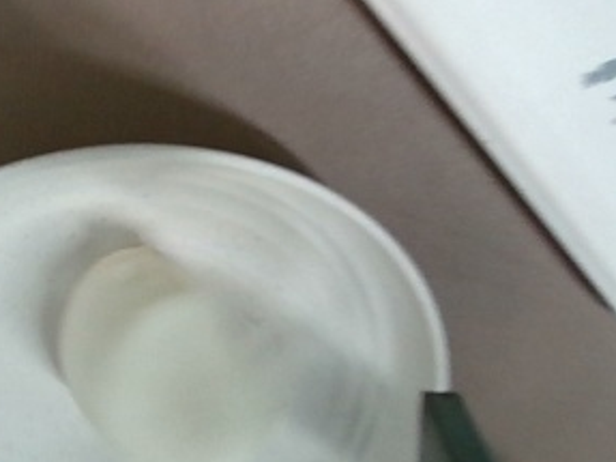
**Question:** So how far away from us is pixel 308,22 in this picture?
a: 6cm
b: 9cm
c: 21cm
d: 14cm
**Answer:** c

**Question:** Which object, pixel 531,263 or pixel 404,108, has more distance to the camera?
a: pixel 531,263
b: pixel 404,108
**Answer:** a

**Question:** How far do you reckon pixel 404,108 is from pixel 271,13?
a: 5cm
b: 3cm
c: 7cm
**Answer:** a

